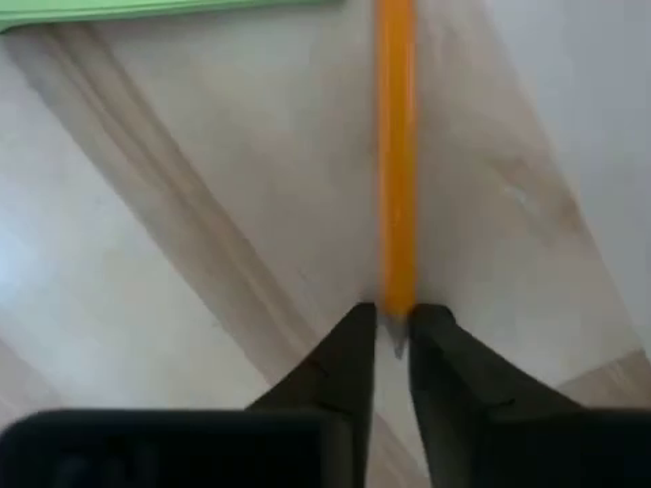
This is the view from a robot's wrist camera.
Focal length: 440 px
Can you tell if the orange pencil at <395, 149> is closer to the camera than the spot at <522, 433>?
no

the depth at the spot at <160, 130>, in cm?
Maybe 8.5 cm.

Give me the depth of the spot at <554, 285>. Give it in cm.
Roughly 9.0 cm from the viewpoint.

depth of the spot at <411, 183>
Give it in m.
Somewhere near 0.086 m.

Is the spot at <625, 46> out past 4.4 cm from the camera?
yes

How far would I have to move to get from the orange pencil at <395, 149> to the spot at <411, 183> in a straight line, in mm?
~7 mm

